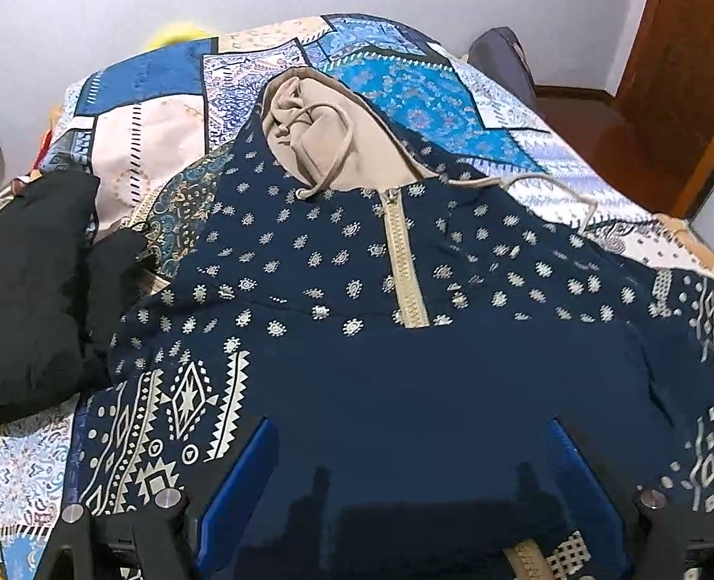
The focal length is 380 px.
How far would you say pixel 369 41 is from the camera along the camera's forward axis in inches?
19.22

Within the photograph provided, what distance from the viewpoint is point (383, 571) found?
0.394 feet

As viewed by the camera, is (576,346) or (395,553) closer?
(395,553)

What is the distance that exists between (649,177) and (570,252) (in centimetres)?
152.0

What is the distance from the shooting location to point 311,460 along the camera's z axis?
0.550 ft

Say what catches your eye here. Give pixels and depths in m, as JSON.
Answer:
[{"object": "navy hoodie", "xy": [410, 306], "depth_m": 0.228}, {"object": "bed", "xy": [153, 110], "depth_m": 0.430}]

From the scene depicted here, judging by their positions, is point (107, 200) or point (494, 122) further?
point (494, 122)

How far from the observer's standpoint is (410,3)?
1105 millimetres

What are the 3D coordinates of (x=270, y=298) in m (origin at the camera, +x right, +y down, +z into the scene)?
(-0.054, 0.005, 0.231)

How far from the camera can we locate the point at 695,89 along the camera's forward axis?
39.54 inches

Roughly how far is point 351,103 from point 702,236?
1.210 meters

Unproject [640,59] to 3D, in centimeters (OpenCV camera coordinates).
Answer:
(136.8, -124.7, 123.7)

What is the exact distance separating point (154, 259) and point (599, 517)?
14.77 inches

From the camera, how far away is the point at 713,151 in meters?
0.659

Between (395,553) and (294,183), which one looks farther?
(294,183)

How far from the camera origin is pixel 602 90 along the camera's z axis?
5.155ft

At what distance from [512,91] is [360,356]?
1.407 m

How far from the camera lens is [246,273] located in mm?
244
